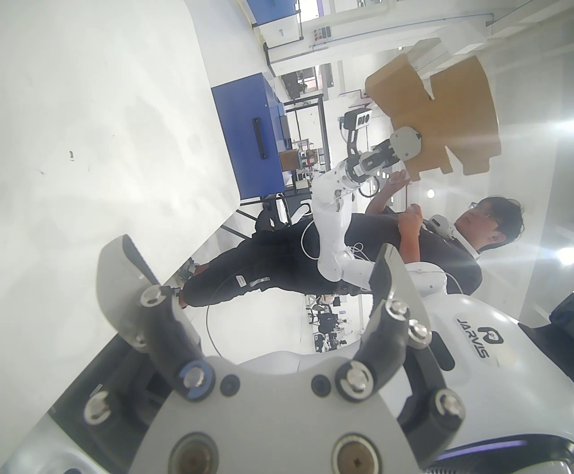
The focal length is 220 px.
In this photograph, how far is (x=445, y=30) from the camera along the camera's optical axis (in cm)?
414.0

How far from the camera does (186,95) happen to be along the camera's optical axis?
49.6cm

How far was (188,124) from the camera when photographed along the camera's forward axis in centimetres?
48.9

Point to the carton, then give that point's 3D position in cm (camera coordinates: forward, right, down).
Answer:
(441, 112), at (32.8, 26.4, -20.1)

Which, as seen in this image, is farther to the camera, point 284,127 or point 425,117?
point 284,127

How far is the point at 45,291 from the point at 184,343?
0.228 metres

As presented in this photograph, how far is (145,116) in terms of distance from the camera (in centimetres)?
35.6

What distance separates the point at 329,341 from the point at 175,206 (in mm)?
6440

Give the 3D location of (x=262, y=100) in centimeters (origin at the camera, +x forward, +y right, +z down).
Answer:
(71.9, -5.5, -46.6)

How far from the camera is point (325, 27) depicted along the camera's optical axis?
4.747 m

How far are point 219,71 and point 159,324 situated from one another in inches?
126.98

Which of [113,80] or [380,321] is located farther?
[113,80]

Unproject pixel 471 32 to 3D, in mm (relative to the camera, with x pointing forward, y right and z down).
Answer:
(3816, 3980, -4211)

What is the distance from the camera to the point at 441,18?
4032 mm

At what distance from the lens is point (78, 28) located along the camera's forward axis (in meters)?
0.240

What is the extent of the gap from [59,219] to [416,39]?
717.8cm

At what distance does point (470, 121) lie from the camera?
306 millimetres

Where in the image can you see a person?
[404, 251]

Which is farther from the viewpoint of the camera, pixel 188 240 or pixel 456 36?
pixel 456 36
